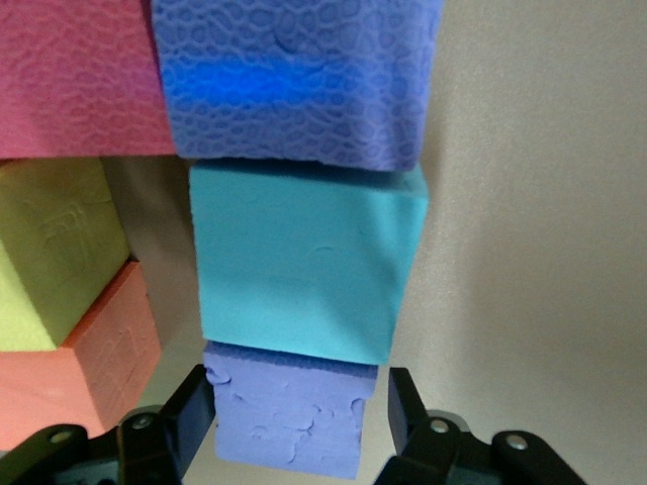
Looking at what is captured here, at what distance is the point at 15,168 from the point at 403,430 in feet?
0.474

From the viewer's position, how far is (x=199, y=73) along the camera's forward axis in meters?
0.083

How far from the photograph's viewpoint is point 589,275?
165mm

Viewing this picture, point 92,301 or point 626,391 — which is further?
point 626,391

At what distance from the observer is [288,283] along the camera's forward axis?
4.45 inches

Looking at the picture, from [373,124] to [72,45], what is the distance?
68mm

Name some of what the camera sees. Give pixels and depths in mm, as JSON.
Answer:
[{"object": "yellowish block", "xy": [57, 253], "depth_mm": 135}, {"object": "end purple block", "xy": [288, 423], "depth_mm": 145}, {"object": "placed orange block", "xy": [102, 344], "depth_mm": 157}, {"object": "pink-red block", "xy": [75, 75], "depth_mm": 89}]

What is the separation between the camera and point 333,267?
108 mm

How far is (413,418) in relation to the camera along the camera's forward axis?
11.9 centimetres

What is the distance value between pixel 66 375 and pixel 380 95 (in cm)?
14.8

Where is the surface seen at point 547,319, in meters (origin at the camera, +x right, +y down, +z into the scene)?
(0.102, 0.034, 0.179)

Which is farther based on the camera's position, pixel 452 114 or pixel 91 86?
pixel 452 114

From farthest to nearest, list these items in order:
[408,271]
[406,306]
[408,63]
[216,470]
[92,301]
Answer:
[216,470], [406,306], [92,301], [408,271], [408,63]

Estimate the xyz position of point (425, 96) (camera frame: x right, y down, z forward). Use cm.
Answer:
(2.1, -3.2, 8.4)

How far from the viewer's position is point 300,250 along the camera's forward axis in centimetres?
10.7

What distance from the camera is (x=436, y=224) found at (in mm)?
161

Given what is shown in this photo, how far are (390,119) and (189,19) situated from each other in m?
0.046

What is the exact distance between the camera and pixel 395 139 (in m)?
0.088
